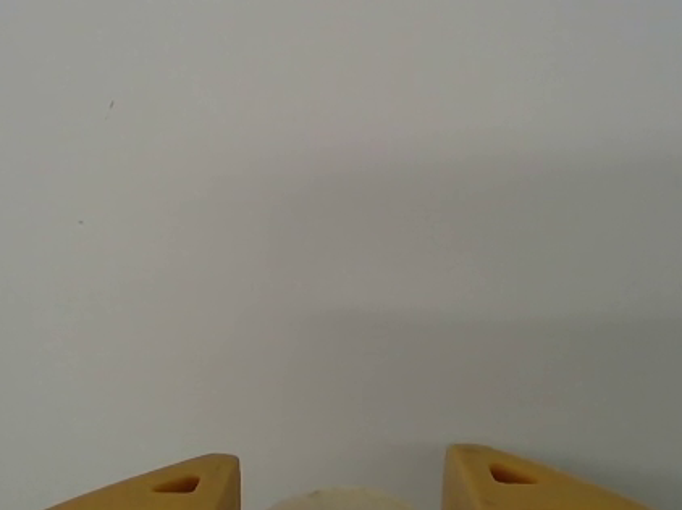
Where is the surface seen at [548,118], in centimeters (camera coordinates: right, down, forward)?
(7.5, -4.9, 22.9)

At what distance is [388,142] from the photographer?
0.24 metres

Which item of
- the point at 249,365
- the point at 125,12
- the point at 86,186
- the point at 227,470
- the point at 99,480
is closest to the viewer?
the point at 227,470

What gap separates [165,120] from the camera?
0.24 meters

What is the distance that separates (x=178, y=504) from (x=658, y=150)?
0.22m

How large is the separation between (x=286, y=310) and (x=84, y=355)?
104 mm

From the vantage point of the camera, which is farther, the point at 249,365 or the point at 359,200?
the point at 249,365

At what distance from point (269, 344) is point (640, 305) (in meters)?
0.16

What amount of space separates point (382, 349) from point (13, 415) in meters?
0.20

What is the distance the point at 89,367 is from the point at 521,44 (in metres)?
0.24

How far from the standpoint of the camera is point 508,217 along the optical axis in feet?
0.82

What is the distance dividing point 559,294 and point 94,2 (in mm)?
211

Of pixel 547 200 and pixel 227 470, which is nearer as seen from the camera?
pixel 227 470

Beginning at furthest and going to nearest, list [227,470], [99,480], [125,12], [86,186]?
[99,480], [86,186], [125,12], [227,470]

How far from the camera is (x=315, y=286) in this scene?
273mm

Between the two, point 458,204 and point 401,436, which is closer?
point 458,204

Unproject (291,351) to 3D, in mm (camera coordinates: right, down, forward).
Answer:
(-22, 44, 291)

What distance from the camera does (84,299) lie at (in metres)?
0.29

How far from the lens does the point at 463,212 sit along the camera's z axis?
24.9 centimetres

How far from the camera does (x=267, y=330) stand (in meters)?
0.29

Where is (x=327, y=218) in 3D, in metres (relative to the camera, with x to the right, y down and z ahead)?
(-0.005, -0.015, 0.256)

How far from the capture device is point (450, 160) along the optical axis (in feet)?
0.79

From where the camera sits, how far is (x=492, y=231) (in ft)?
0.83
